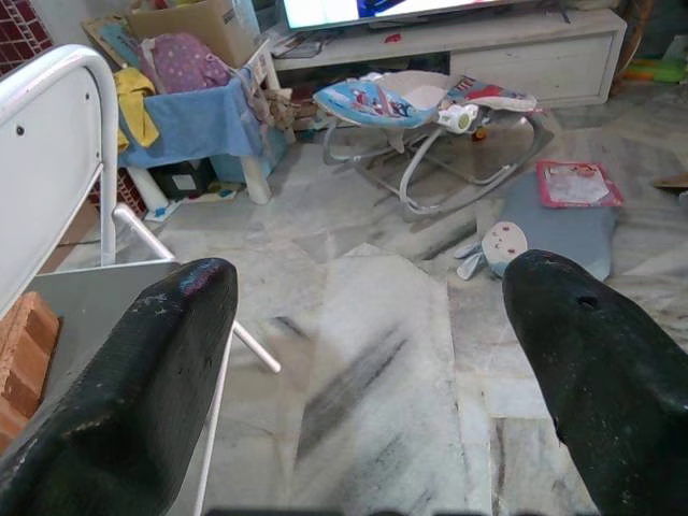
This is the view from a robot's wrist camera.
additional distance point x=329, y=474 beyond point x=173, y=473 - 739 millimeters.
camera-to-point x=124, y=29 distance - 1441 millimeters.
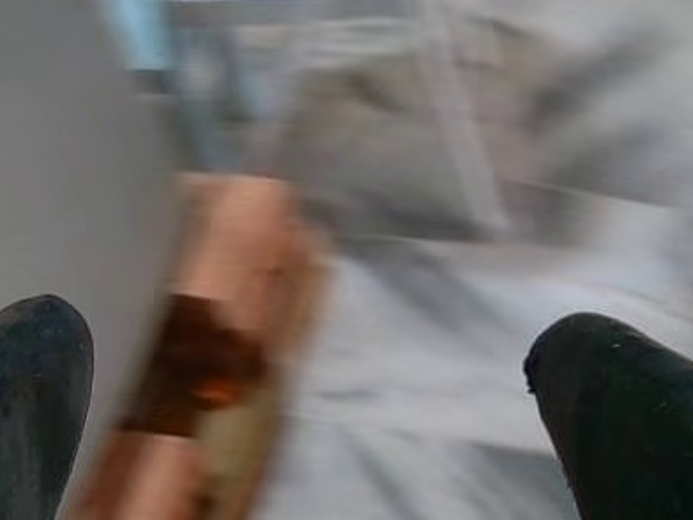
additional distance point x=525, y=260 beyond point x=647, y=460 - 969 millimeters.
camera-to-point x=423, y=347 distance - 986 millimeters.
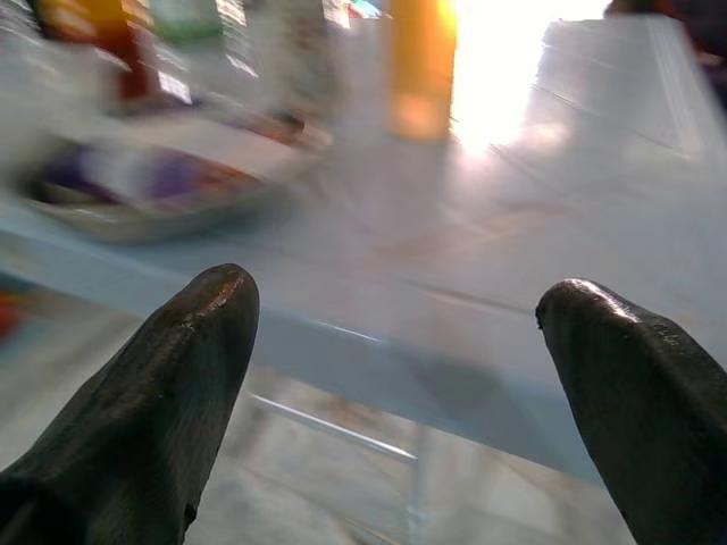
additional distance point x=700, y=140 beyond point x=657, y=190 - 68 millimeters.
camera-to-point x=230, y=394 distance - 86 millimeters.
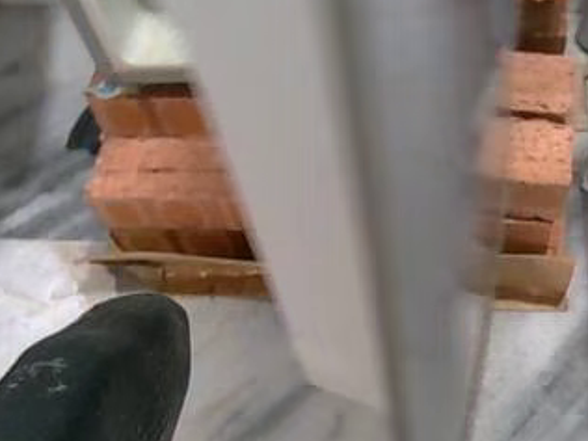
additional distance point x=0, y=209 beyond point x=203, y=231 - 177 millimeters.
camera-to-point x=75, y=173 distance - 1124 millimeters.
